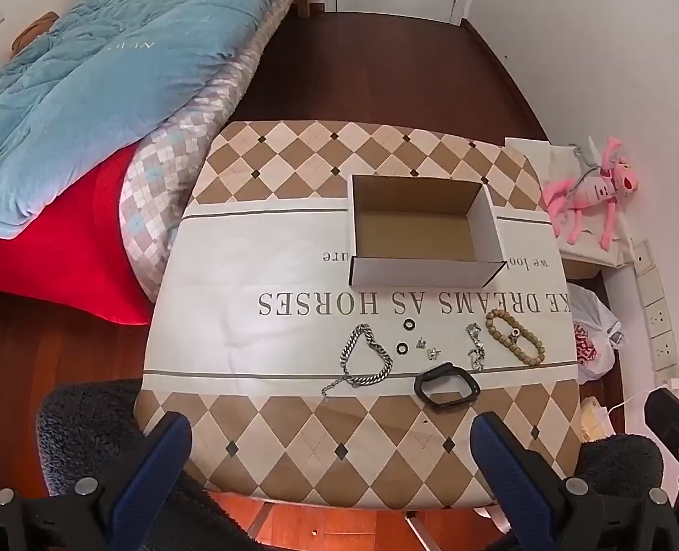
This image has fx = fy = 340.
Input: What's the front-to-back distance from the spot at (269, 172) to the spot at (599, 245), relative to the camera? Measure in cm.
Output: 26.6
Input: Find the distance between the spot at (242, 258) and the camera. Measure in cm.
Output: 42.9
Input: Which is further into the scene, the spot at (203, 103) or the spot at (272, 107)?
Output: spot at (272, 107)
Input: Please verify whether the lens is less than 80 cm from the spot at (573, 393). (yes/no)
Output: yes
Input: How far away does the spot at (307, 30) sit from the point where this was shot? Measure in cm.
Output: 165.9
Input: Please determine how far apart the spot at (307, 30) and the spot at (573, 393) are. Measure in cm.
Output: 215.6
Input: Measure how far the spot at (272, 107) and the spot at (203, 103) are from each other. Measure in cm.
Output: 77.0
